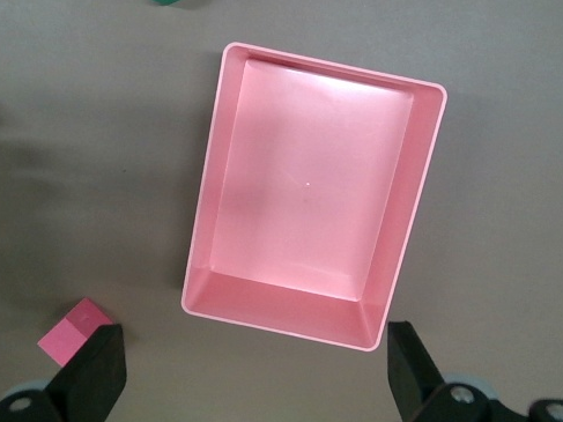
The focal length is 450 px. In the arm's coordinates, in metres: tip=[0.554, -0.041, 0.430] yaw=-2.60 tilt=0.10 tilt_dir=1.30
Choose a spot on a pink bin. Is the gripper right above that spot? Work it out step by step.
Pink bin: at (312, 200)
Spot straight below the gripper: (298, 150)
Error right in the picture ~ 0.018 m
Error up in the picture ~ -0.068 m
Picture right, in the arm's axes = (cos(yaw), sin(yaw)) = (cos(-2.60), sin(-2.60)) = (-0.857, -0.516)
Picture up, in the arm's axes = (-sin(yaw), cos(yaw)) = (0.516, -0.857)
Move = error right * picture right + error up * picture up = 0.018 * (-0.857, -0.516) + (-0.068) * (0.516, -0.857) = (-0.051, 0.049) m
Goal = tip + move = (0.554, -0.041) + (-0.051, 0.049) = (0.503, 0.008) m
Length of the move = sqrt((-0.051)**2 + 0.049**2) = 0.071 m
Lined up (within 0.02 m)? 0.071 >= 0.02, so no
